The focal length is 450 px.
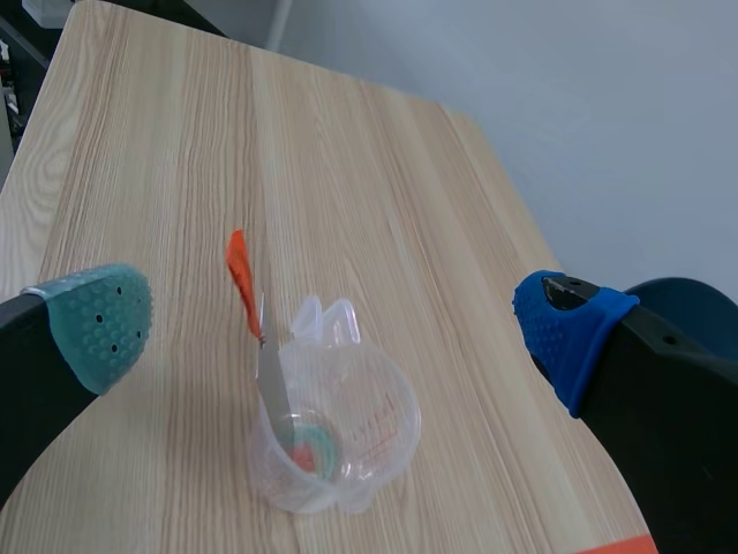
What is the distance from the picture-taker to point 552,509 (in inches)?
14.24

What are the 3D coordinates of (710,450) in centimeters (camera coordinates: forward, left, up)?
(6.6, -4.9, -2.6)

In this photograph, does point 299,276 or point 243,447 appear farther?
point 299,276

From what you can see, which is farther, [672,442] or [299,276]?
[299,276]

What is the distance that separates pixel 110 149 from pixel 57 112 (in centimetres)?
6.1

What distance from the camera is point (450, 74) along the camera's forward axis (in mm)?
1127

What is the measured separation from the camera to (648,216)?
926 mm

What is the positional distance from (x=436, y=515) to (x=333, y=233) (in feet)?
0.881

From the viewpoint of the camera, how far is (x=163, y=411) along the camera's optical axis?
29.0cm

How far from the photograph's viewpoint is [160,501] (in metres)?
0.259

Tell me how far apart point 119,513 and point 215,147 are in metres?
0.344

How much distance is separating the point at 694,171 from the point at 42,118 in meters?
1.012

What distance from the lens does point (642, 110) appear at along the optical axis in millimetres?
868

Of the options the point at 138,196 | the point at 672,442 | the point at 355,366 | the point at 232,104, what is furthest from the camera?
the point at 232,104

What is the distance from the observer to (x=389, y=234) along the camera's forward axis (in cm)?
49.5

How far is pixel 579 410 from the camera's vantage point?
0.098m

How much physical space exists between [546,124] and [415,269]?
708 mm

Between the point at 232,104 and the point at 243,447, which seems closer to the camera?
the point at 243,447

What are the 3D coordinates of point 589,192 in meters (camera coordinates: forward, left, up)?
(0.978, -0.465, 0.180)

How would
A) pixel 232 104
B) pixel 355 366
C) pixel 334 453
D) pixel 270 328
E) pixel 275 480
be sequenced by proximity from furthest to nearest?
pixel 232 104
pixel 270 328
pixel 334 453
pixel 355 366
pixel 275 480

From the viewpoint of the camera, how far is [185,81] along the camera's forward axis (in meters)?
0.517

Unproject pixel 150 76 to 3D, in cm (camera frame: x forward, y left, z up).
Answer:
(49.5, 25.1, 22.0)

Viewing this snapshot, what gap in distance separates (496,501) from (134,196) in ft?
1.276
